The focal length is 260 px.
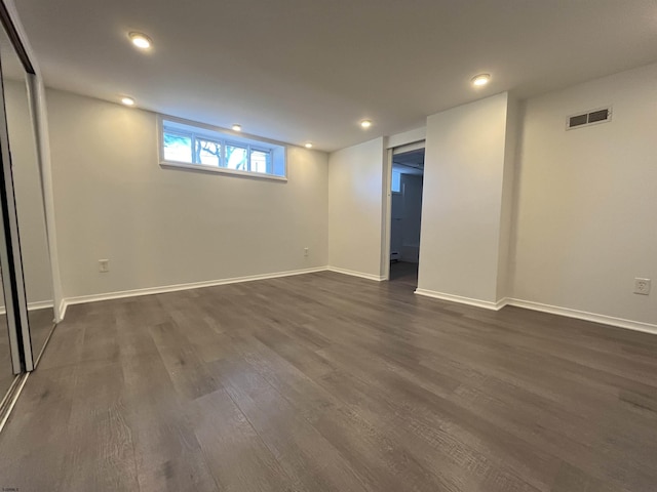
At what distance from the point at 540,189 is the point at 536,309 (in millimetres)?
1307

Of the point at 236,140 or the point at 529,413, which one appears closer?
the point at 529,413

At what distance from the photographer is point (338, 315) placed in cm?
268

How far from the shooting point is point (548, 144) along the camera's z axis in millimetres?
2766

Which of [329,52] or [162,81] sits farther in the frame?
[162,81]

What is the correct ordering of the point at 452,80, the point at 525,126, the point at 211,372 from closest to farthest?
the point at 211,372 < the point at 452,80 < the point at 525,126

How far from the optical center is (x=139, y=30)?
1844 millimetres

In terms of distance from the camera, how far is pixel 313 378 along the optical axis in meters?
1.57

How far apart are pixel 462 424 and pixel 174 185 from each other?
152 inches

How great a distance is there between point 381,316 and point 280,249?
2468 mm

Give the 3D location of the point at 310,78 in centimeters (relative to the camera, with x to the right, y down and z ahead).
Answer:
(-17, -158, 247)

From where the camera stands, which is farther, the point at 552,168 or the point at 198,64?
the point at 552,168

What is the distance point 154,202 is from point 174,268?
2.90ft

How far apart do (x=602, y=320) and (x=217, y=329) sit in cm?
358

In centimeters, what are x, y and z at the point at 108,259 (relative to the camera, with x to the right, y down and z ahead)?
(-259, 16, 309)

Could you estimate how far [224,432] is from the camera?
1.16 meters

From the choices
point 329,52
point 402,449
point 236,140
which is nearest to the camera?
point 402,449

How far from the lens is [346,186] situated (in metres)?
4.83

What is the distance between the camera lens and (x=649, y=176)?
2.26 metres

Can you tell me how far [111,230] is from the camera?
3.09 meters

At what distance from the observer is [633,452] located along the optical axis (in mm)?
1065

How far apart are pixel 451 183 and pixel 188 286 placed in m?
3.70

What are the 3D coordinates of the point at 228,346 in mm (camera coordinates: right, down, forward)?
(-749, 757, 1969)
